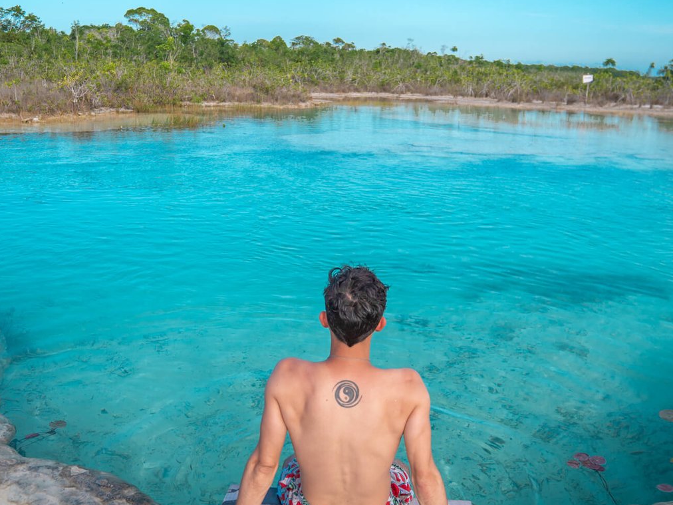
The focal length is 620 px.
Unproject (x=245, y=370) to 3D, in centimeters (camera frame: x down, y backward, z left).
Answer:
(106, -550, 82)

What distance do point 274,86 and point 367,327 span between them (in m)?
33.4

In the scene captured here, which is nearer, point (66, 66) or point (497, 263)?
point (497, 263)

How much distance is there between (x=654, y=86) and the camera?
122 ft

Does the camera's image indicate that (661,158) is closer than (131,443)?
No

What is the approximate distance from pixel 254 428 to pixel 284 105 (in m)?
29.5

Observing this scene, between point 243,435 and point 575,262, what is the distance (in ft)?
19.3

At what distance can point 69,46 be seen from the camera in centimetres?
3175

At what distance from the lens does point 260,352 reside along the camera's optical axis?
5835mm

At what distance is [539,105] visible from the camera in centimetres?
3652

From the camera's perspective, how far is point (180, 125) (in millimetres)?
22121

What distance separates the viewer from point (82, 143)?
17.2m

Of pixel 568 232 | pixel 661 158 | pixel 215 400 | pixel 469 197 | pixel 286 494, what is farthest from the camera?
pixel 661 158

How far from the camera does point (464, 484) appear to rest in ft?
13.0

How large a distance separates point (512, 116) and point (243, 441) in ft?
95.2

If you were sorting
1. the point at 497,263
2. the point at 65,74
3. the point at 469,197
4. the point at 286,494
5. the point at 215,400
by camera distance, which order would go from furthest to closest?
the point at 65,74 > the point at 469,197 > the point at 497,263 > the point at 215,400 > the point at 286,494

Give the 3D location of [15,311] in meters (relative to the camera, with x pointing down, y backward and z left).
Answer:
(0.64, -6.63, 3.41)

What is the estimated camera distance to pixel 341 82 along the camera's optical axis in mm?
41501

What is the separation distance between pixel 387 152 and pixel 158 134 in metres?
7.24

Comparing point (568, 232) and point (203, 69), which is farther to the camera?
point (203, 69)

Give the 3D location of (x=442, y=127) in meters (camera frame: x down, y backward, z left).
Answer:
(-4.90, -24.36, -4.18)

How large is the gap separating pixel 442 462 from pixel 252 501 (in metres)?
2.18

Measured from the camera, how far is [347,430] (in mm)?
2252
